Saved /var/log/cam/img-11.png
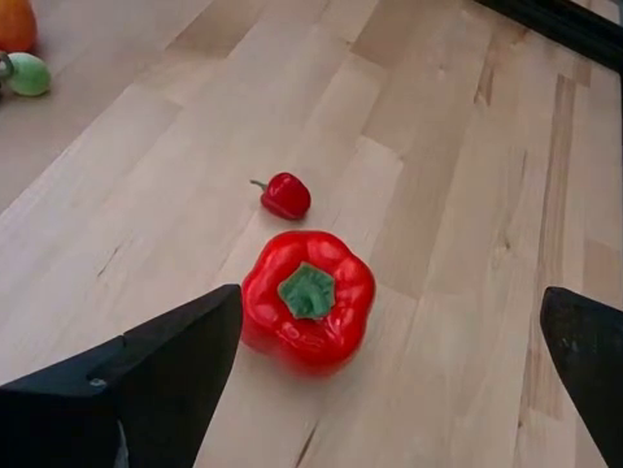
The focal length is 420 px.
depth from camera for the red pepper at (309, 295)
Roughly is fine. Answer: About 214 mm
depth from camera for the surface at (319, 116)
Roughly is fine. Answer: About 379 mm
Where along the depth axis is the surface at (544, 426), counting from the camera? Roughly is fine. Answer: About 285 mm
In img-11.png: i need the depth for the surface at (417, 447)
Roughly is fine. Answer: About 263 mm
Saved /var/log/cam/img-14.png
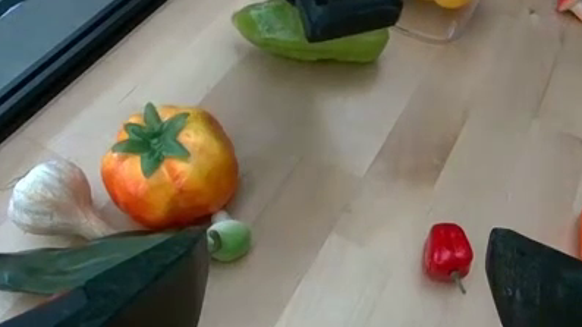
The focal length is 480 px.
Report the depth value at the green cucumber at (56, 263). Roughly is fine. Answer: About 271 mm
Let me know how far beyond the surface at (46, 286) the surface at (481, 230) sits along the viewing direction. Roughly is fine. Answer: About 51 mm
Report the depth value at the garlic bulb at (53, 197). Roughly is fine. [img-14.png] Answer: About 285 mm
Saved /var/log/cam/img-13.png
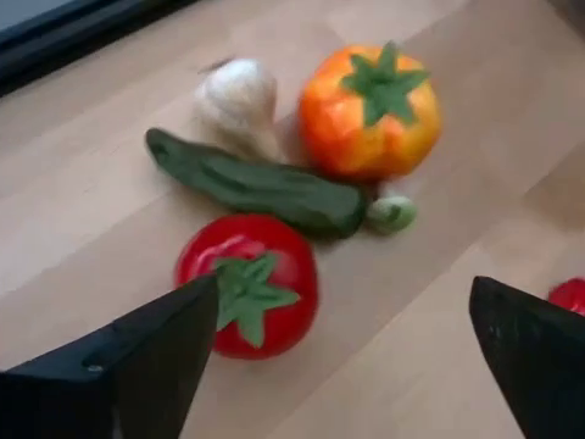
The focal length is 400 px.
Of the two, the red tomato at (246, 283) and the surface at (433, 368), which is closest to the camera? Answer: The red tomato at (246, 283)
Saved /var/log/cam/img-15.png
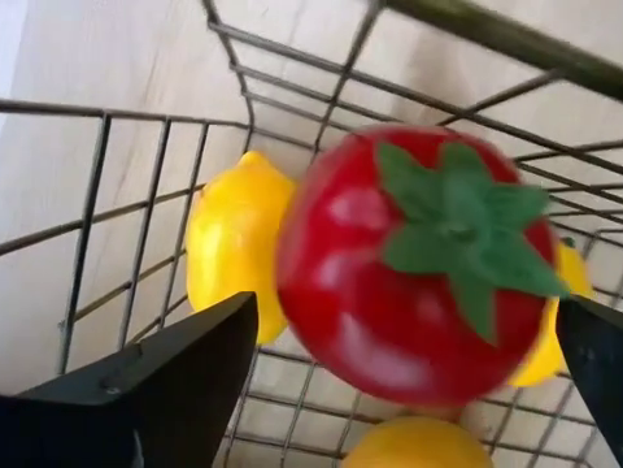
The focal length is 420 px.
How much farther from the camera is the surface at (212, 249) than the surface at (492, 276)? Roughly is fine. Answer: About 63 mm
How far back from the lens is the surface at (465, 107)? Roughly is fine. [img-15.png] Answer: About 178 mm
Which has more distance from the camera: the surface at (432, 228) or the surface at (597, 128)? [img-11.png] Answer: The surface at (597, 128)
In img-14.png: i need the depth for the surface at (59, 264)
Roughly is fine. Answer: About 271 mm
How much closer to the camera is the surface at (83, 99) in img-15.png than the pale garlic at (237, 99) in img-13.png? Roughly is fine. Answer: 31 mm
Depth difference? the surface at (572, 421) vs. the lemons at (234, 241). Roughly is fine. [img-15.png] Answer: About 83 mm
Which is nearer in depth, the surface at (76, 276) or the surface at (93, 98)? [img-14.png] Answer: The surface at (76, 276)
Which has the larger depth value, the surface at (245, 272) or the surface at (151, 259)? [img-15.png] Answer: The surface at (151, 259)
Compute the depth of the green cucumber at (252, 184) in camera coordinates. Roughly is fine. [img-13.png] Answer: About 208 mm
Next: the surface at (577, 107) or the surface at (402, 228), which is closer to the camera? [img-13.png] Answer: The surface at (402, 228)
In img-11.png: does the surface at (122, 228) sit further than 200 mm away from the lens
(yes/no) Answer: Yes
